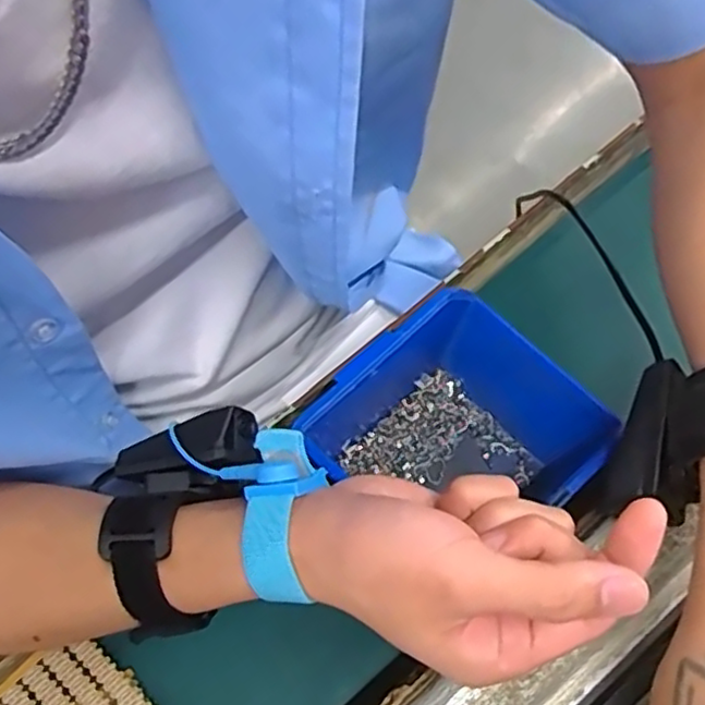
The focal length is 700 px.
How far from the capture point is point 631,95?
1.381 m

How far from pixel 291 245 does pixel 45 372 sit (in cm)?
12.8

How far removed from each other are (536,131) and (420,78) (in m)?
1.082

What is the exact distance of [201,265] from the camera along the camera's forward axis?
1.268 ft

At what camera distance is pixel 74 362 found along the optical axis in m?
0.334

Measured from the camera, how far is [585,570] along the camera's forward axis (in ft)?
0.714

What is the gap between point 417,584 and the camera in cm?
22.4

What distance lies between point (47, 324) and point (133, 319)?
0.075m

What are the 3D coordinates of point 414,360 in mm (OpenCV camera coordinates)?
(36, 10, 422)

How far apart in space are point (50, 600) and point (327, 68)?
229 millimetres

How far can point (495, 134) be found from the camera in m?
1.376

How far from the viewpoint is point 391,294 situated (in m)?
0.531

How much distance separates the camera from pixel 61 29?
8.62 inches

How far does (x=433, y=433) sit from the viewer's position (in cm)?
40.5

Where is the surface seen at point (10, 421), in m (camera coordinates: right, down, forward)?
(-0.152, 0.033, 0.304)

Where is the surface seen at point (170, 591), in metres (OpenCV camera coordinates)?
(-0.074, 0.098, 0.266)

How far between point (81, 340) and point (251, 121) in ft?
0.427
